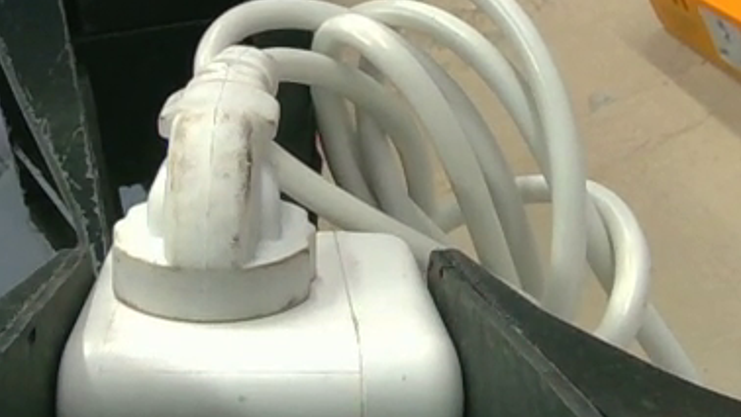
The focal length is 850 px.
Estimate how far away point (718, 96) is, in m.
0.41
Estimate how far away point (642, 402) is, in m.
0.08
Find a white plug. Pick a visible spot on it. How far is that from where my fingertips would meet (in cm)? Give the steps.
Where the fingertips would meet: pixel (263, 240), depth ~ 14.8 cm
White plug: pixel (261, 376), depth ~ 11.5 cm
Ahead = object depth - fingertip depth = 11.5 - 14.8 = -3.3 cm
Right of the fingertips ~ 0.0 cm
Down from the fingertips ~ 1.3 cm
Straight-line distance = sqrt(ahead**2 + right**2 + down**2) = sqrt((-3.3)**2 + 0.0**2 + 1.3**2) = 3.5 cm
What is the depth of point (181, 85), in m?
0.22
